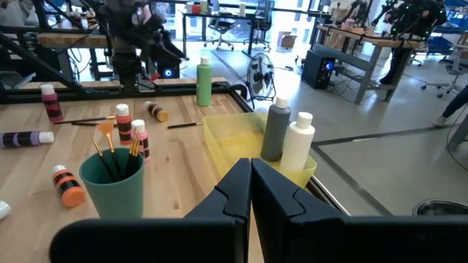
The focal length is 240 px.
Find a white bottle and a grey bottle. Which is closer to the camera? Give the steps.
White bottle: pixel (301, 131), depth ≈ 45.1 cm
Grey bottle: pixel (280, 110), depth ≈ 51.8 cm
Compare the depths: 45.1 < 51.8
Closer to the camera: white bottle
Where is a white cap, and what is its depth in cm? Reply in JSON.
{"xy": [46, 135], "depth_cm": 55.0}
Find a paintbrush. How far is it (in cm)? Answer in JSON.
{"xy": [99, 153], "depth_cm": 36.3}
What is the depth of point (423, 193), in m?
1.77
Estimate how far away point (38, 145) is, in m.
0.55
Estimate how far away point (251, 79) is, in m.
2.66
